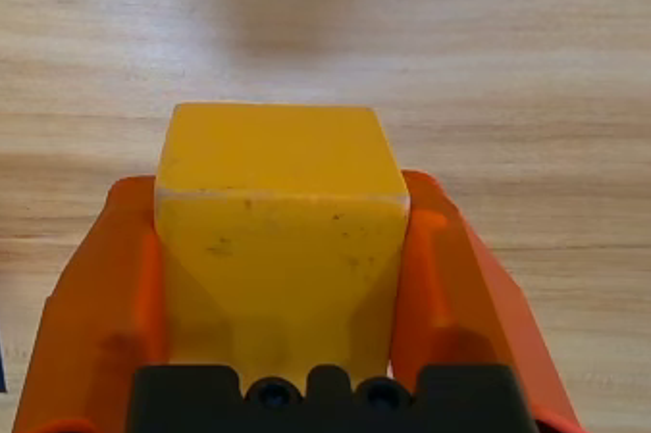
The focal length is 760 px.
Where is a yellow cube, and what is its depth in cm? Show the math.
Location: (284, 201)
Opposite edges: (162, 242), (401, 250)
Span in the image = sqrt((401 - 162)^2 + (250 - 242)^2) = 239 px
True span: about 3.8 cm
Distance from the camera = focal length * true span / span in the image = 760 * 3.8 / 239 = 12.1 cm
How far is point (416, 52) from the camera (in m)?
0.208
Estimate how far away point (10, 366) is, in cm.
26.8
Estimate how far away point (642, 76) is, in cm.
20.8
